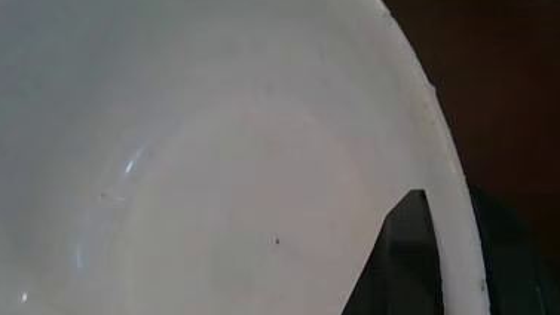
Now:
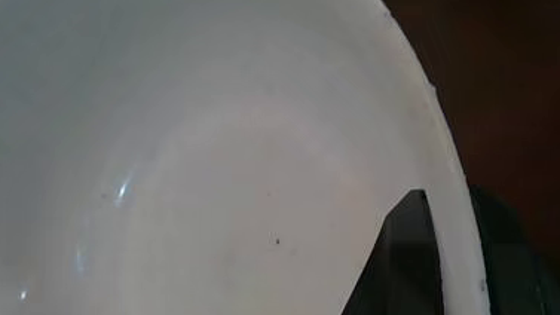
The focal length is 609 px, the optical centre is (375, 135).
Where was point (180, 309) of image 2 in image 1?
out of view
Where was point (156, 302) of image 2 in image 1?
out of view
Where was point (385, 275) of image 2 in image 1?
on the gripper
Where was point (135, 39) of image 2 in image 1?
out of view
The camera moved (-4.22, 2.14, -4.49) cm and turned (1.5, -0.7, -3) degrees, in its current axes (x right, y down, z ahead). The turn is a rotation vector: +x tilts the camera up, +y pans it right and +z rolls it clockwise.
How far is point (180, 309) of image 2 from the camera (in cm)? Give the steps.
Match in image 1: out of view, so can't triangulate
Estimated depth ≈ 14.1 cm
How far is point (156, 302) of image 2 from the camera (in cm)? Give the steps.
Match in image 1: out of view, so can't triangulate
Estimated depth ≈ 14.4 cm
